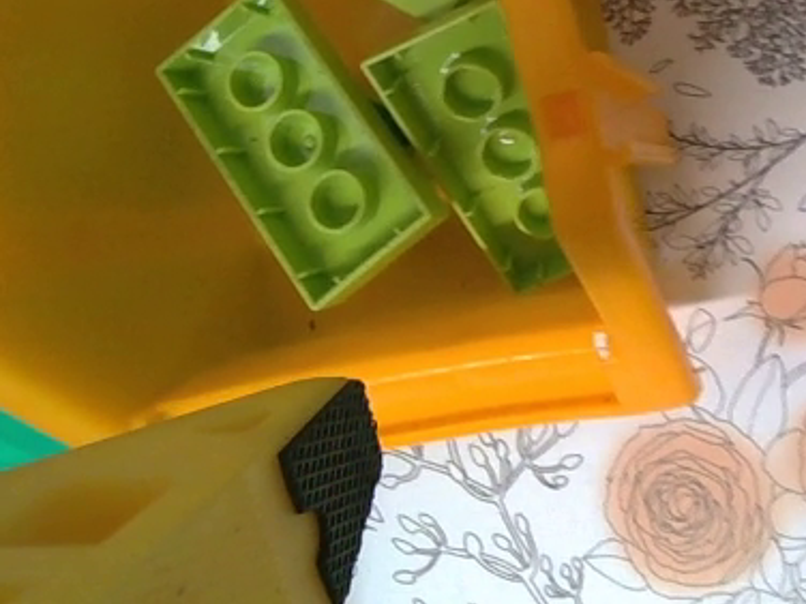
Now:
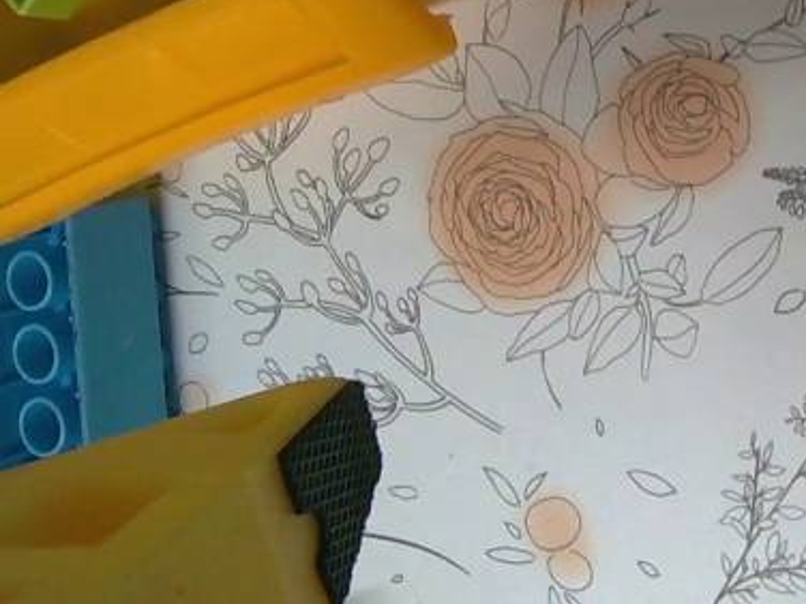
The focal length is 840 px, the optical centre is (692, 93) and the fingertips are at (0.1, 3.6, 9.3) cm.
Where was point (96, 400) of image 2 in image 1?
out of view
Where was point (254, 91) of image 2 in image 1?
[527, 405]
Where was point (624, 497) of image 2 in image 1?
out of view
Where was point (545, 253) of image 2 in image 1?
[714, 548]
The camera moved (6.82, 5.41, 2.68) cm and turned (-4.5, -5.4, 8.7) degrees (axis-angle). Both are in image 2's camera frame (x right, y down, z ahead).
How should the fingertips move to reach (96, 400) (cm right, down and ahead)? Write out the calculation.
Match in image 1: out of view, so can't triangulate
Depth ≈ 17.7 cm
Right of the camera ≈ -12.8 cm
Down from the camera ≈ 6.6 cm
From the fingertips = (right, down, depth) - fingertips = (-12.8, 6.6, 17.7) - (0.1, 3.6, 9.3) = (-12.9, 3.0, 8.4) cm
Between the fingers? no
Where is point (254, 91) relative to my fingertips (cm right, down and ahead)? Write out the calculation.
Match in image 1: (527, 405)
Lens distortion: small
Without the rotation = (527, 405) rotated by (4.5, 5.4, -8.7) degrees = (653, 344)
Parallax in x = 653 - 254 = 399 px
Pixels from centre = 653 - 692 = -39 px
Depth = (focal length · move right - pixels from centre · move ahead) / parallax = (840 · 6.82 - (-39) · 2.68) / 399 = (5728.8 - (-104.52)) / 399 = 5833.32 / 399 = 14.6 cm
Right of the camera = (x - centre x) · depth / focal length = (254 - 692) · 14.6 / 840 = -7.6 cm
Down from the camera = (y - centre y) · depth / focal length = (91 - 93) · 14.6 / 840 = 0.0 cm
From the fingertips = (right, down, depth) - fingertips = (-7.6, 0.0, 14.6) - (0.1, 3.6, 9.3) = (-7.7, -3.6, 5.3) cm
Between the fingers? no
